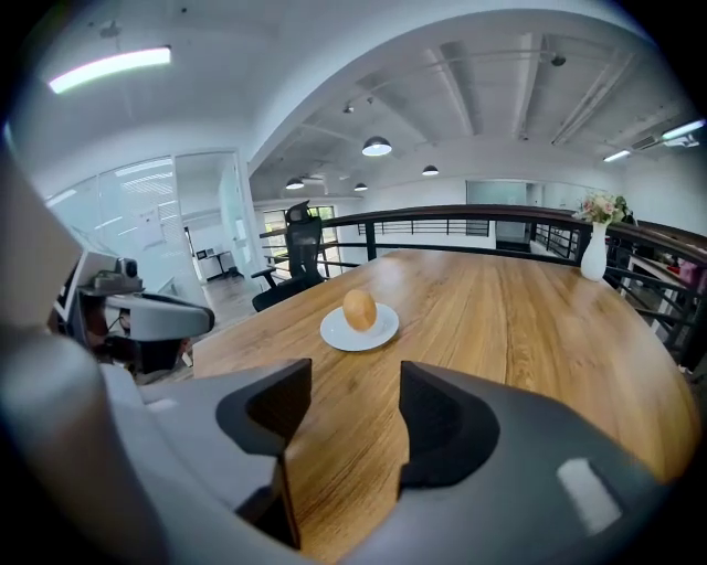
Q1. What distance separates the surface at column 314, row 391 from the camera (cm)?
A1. 20.1 centimetres

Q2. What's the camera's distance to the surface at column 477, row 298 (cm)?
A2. 35.1 centimetres

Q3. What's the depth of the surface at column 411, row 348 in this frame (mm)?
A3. 254 millimetres

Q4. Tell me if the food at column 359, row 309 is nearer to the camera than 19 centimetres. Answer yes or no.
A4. no

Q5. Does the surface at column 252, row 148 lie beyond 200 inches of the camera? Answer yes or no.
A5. no

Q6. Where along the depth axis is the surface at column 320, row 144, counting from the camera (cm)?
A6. 409.8 centimetres

